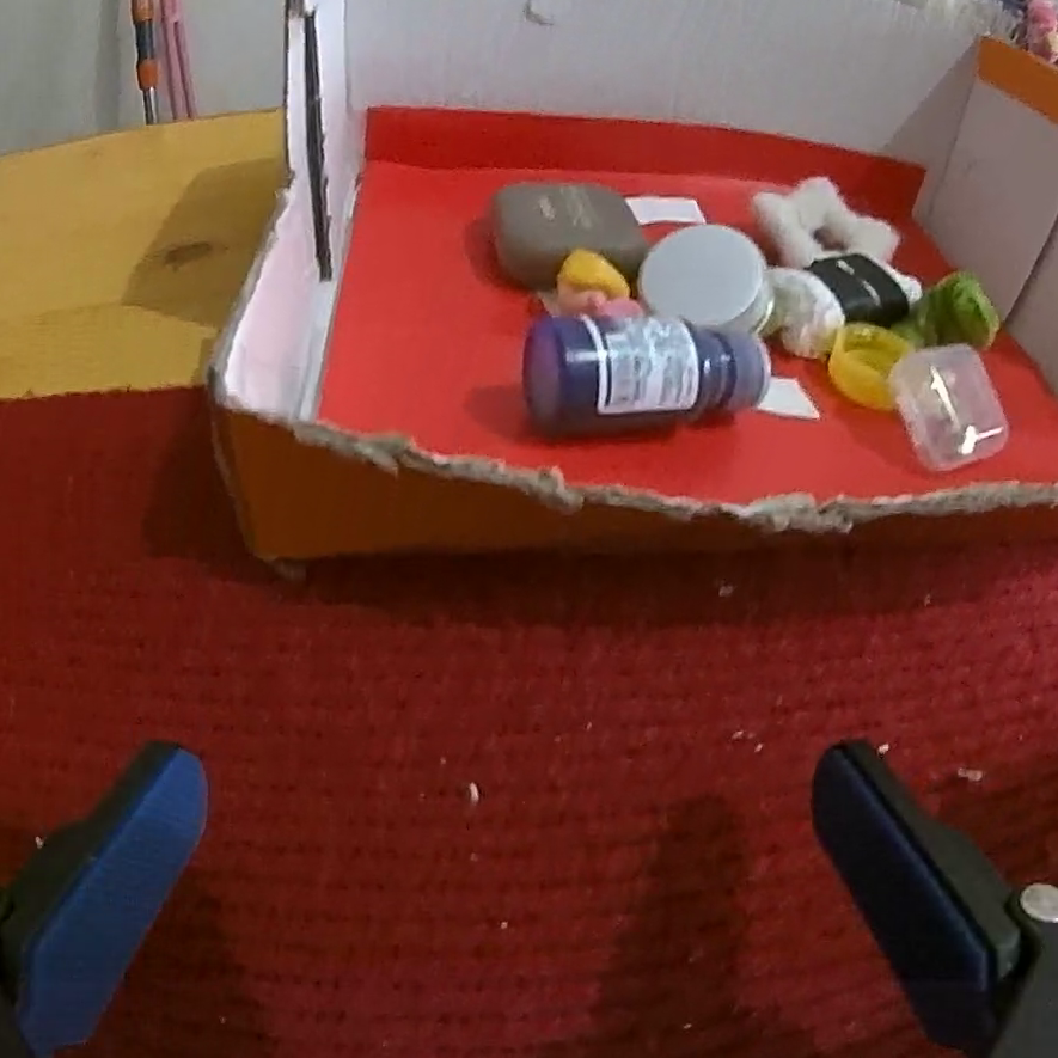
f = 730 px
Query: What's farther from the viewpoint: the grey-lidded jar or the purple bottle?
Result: It's the grey-lidded jar.
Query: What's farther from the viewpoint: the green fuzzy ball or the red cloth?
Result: It's the green fuzzy ball.
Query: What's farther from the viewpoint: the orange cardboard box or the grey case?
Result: It's the grey case.
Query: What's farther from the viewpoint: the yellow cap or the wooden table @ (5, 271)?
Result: It's the wooden table.
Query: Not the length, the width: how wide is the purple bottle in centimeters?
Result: 2.7 cm
